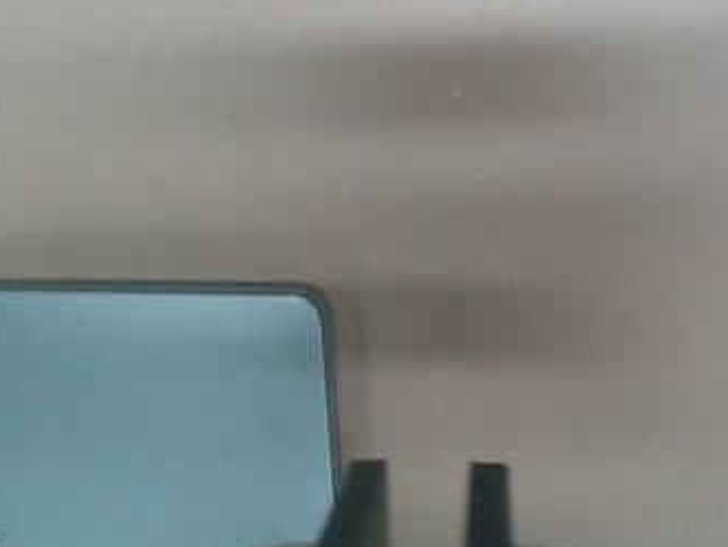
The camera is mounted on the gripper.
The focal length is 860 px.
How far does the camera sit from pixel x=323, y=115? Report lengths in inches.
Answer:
Approximately 11.8 inches
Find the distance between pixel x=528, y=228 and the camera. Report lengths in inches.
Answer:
Approximately 11.7 inches
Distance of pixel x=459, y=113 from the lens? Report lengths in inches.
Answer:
Approximately 11.4 inches
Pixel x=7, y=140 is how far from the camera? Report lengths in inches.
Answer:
Approximately 12.8 inches
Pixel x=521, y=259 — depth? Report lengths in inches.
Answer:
Approximately 11.9 inches
